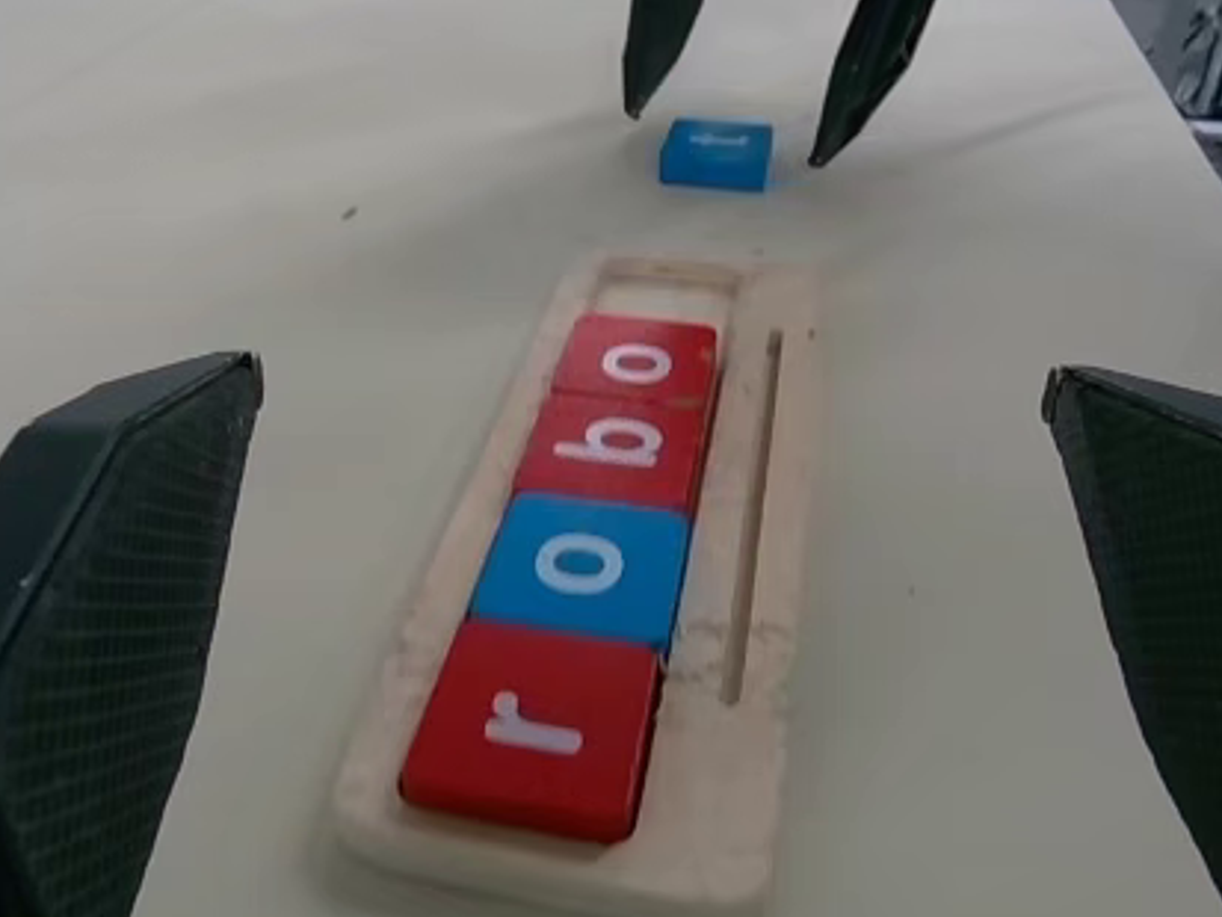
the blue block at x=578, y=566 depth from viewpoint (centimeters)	19.7
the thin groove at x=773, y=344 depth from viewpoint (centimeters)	26.6
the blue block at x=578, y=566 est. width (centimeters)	3.3
